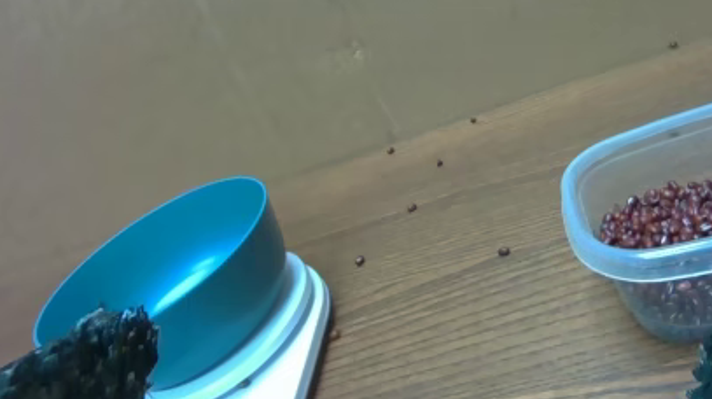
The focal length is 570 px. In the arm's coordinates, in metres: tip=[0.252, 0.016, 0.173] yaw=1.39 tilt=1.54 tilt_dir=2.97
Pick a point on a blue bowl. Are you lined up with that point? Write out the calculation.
Blue bowl: pixel (189, 265)
Where the gripper would land if it went straight down: below the picture
Error right in the picture: about -0.268 m
Error up in the picture: about 0.295 m
Picture right, in the arm's axes = (cos(yaw), sin(yaw)) = (cos(1.39), sin(1.39)) = (0.180, 0.984)
Picture up, in the arm's axes = (-sin(yaw), cos(yaw)) = (-0.984, 0.180)
Move = error right * picture right + error up * picture up = -0.268 * (0.180, 0.984) + 0.295 * (-0.984, 0.180) = (-0.339, -0.211) m
Target = tip + move = (0.252, 0.016) + (-0.339, -0.211) = (-0.087, -0.195) m
Length of the move = sqrt((-0.339)^2 + (-0.211)^2) = 0.399 m
Lined up (within 0.02 m)? 0.399 >= 0.02, so no
